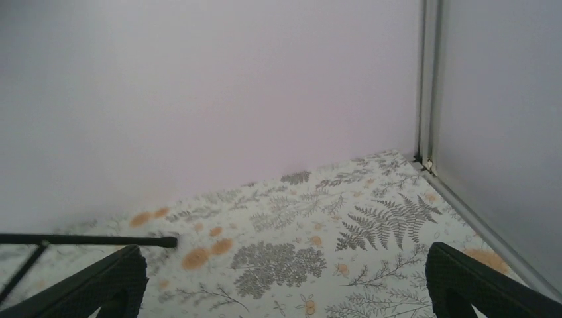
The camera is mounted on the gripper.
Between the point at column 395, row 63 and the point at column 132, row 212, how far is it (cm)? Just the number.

54.9

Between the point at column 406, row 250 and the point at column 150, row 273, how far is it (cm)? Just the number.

35.3

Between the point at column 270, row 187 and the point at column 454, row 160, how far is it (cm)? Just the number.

31.5

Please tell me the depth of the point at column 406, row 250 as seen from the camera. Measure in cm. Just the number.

35.2

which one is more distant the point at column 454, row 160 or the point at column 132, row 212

point at column 132, row 212

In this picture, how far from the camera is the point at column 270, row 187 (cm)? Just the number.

52.7

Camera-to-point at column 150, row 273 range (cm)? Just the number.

40.8

